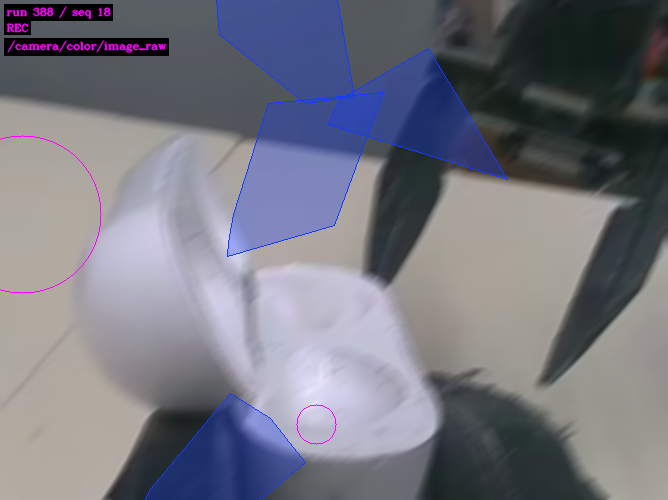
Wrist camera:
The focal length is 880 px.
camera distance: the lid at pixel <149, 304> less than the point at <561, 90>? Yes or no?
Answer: yes
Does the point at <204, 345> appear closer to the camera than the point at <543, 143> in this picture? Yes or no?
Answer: yes
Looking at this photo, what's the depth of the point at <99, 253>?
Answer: 82 mm
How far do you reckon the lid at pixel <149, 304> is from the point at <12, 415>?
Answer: 302 mm
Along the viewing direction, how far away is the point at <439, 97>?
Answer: 263 mm
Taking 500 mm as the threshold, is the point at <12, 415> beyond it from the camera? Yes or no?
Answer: no
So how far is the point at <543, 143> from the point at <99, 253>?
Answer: 196 mm
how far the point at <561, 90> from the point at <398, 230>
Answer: 58 mm
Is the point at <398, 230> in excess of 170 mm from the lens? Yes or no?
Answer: yes
